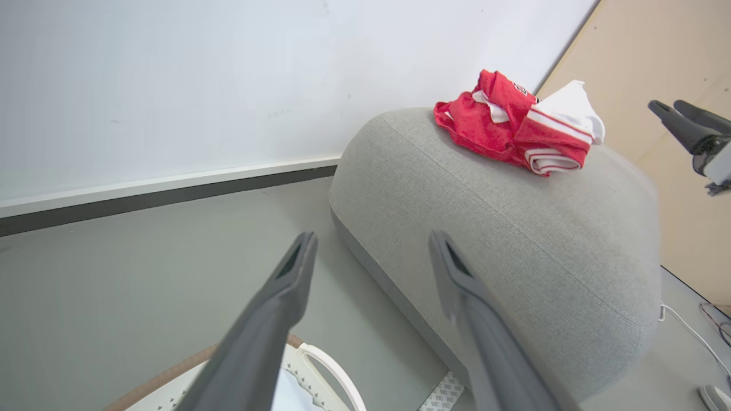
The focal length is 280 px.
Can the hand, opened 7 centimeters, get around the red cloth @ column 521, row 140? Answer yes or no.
No

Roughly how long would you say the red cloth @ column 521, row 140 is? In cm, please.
Roughly 21.2 centimeters.

